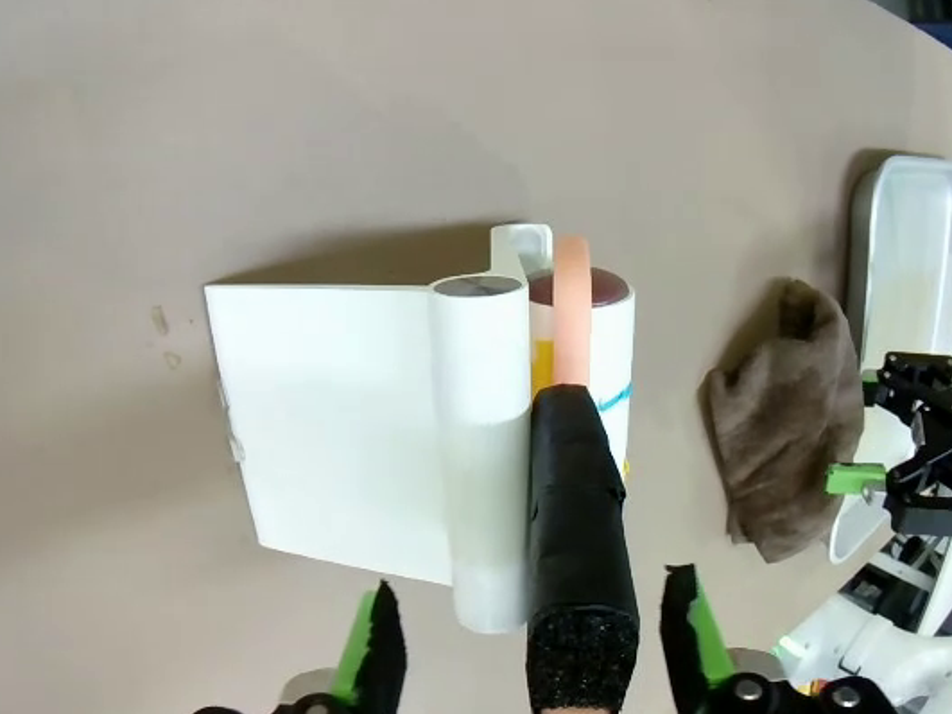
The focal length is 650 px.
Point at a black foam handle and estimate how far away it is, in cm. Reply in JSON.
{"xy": [579, 562], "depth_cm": 11.7}
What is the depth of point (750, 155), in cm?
33.4
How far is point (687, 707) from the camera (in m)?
0.102
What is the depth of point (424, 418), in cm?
18.9
